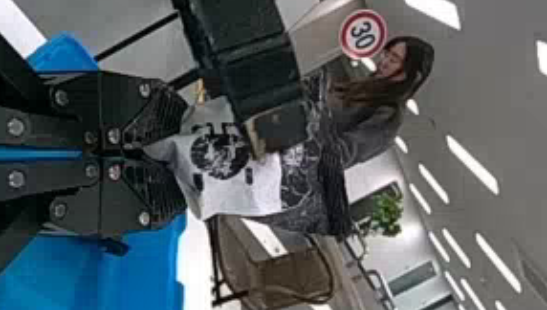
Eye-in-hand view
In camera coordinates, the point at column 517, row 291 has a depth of 564.0 centimeters.
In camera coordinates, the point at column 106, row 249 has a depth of 46.7 centimeters.
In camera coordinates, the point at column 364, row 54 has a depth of 379.8 centimeters.
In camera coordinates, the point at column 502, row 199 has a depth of 480.0 centimeters.
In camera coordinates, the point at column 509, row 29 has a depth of 306.7 centimeters.
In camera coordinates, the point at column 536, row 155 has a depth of 359.7 centimeters.
